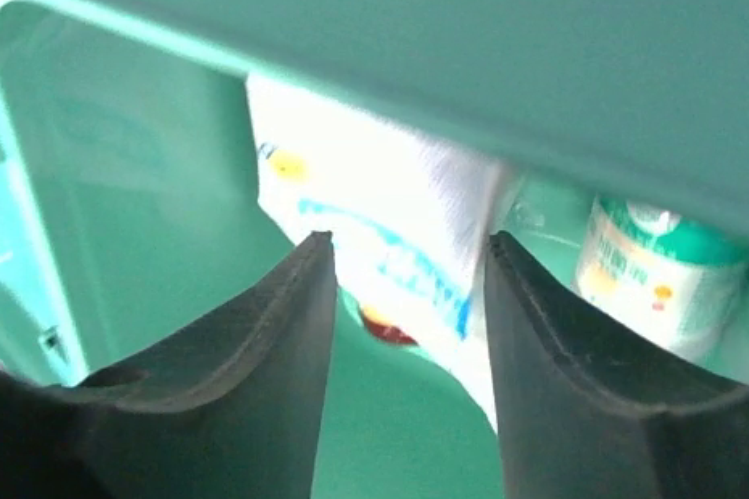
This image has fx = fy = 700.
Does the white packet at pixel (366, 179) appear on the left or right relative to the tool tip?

left

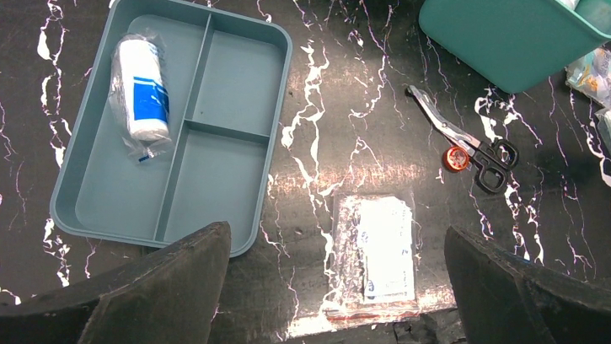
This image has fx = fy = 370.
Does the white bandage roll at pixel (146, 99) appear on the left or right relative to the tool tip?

left

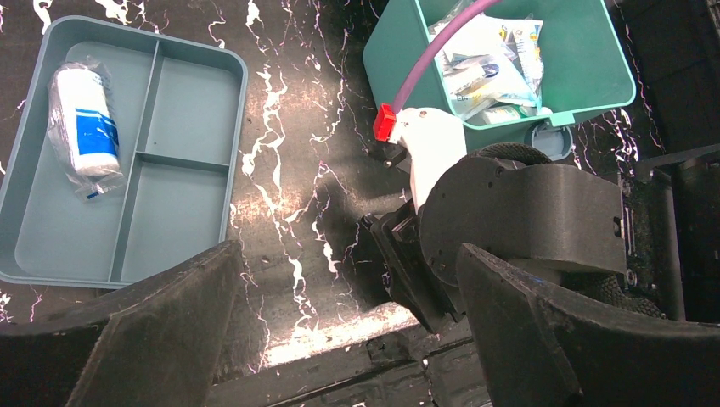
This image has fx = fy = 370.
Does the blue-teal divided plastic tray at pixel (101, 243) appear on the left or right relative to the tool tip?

left

